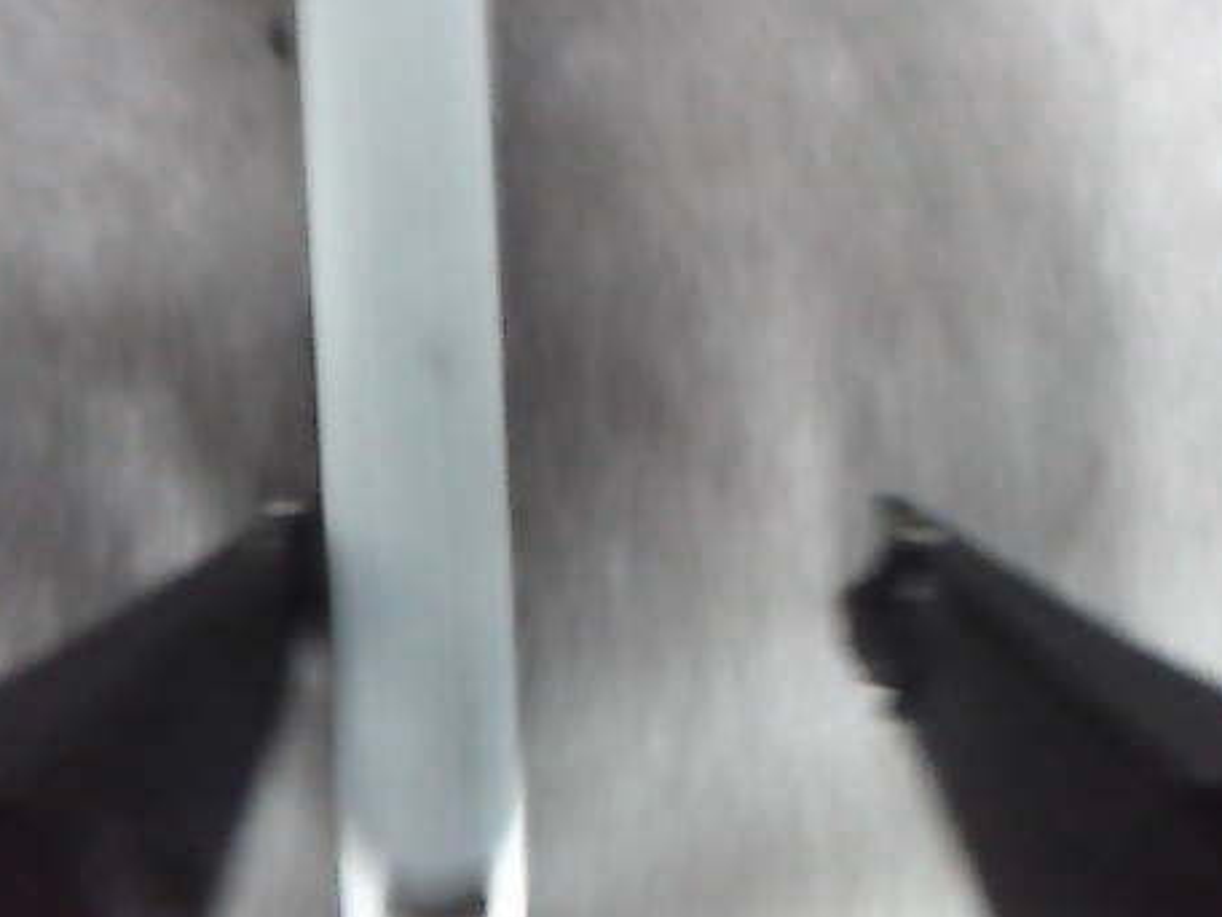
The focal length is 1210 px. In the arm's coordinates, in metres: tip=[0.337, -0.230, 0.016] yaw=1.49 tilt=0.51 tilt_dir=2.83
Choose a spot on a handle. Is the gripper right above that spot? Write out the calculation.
Handle: pixel (403, 323)
Where the gripper would land: (585, 538)
Offset right in the image ≈ -0.021 m
Offset up in the image ≈ 0.022 m
Image right, in the arm's axes = (cos(yaw), sin(yaw)) = (cos(1.49), sin(1.49)) = (0.081, 0.997)
Image up, in the arm's axes = (-sin(yaw), cos(yaw)) = (-0.997, 0.081)
Move = offset right × image right + offset up × image up = -0.021 × (0.081, 0.997) + 0.022 × (-0.997, 0.081) = (-0.024, -0.019) m
Goal = tip + move = (0.337, -0.230) + (-0.024, -0.019) = (0.313, -0.249) m
Length of the move = √((-0.024)² + (-0.019)²) = 0.031 m
Lined up (within 0.02 m)? 0.031 ≥ 0.02, so no
